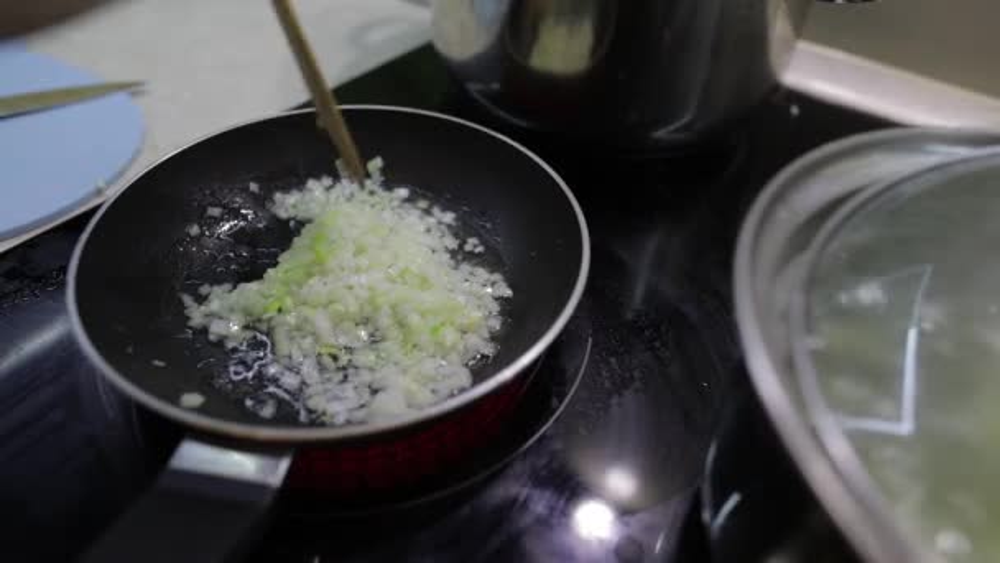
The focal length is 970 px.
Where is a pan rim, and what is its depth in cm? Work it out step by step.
Position in the image: (328, 430)
Endpoints: (86, 356), (589, 267)
Apparent size = √((589 − 86)² + (356 − 267)²) = 511 px
Physical size ≈ 23.0 cm
Distance = focal length × physical size ÷ apparent size = 970 × 23.0 ÷ 511 = 43.7 cm
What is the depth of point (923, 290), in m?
0.435
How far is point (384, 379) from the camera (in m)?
0.522
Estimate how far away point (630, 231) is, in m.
0.629
